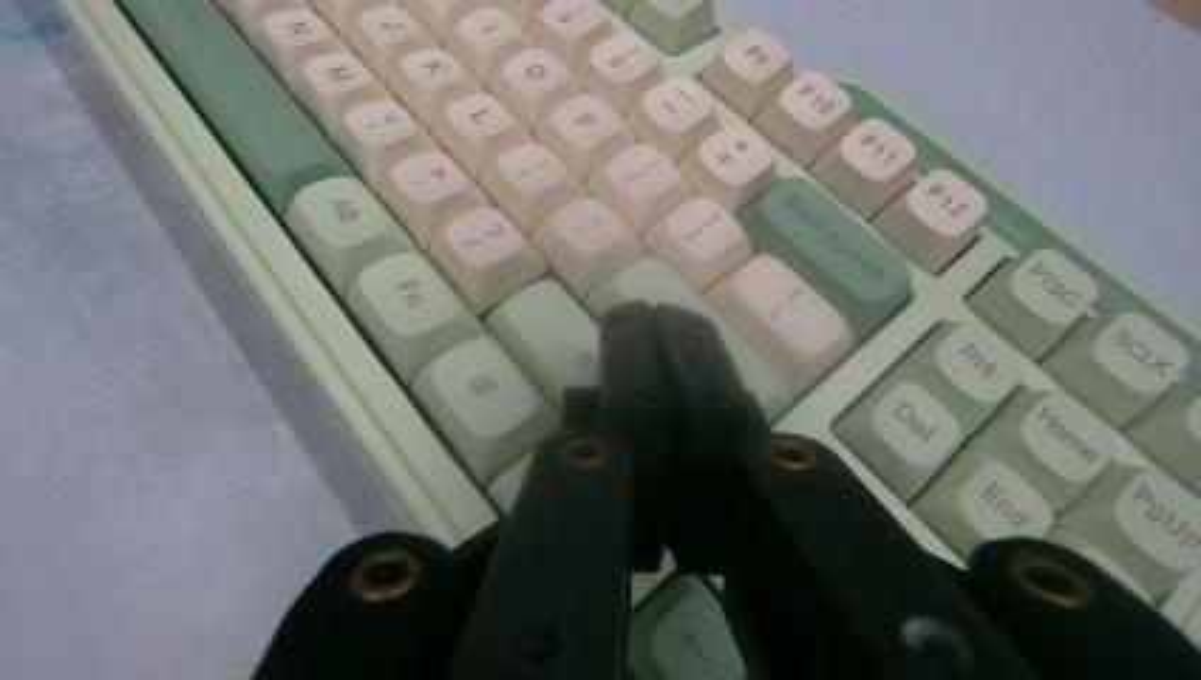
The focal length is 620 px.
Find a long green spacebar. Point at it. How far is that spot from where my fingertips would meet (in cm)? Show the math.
Where the fingertips would meet: pixel (647, 375), depth ~ 11.2 cm
Long green spacebar: pixel (276, 145), depth ~ 12.7 cm
Forward = object depth - fingertip depth = 12.7 - 11.2 = 1.5 cm
Right of the fingertips ~ -7.6 cm
Down from the fingertips ~ -4.7 cm
Straight-line distance = sqrt(forward**2 + right**2 + down**2) = sqrt(1.5**2 + (-7.6)**2 + (-4.7)**2) = 9.1 cm
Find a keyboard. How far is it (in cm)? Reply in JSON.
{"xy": [468, 168], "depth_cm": 13.4}
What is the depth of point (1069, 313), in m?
0.121
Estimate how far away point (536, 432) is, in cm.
10.5
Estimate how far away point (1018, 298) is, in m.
0.124
